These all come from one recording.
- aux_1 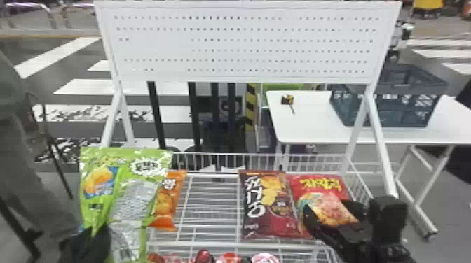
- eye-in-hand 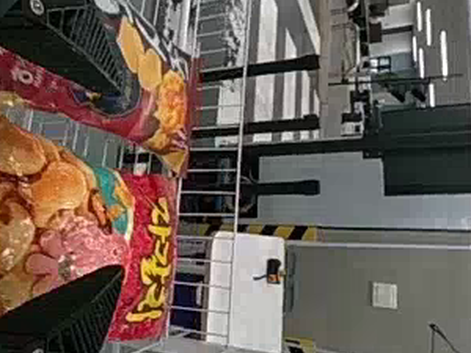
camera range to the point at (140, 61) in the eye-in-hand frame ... 0.29 m
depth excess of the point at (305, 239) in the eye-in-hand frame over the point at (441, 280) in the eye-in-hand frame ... 0.31 m
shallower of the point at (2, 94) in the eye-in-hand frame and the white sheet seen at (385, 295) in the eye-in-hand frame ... the point at (2, 94) in the eye-in-hand frame
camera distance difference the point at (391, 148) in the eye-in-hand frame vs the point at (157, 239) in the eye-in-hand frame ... 0.86 m
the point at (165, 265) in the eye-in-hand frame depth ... 0.33 m
